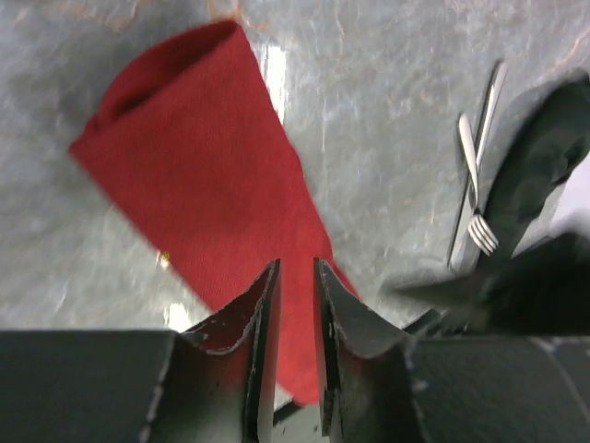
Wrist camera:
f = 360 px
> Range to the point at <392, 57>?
23.8 cm
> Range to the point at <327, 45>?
20.3 cm
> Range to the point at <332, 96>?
21.9 cm
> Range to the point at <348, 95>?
22.7 cm
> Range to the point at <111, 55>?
14.1 cm
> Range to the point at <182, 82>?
15.1 cm
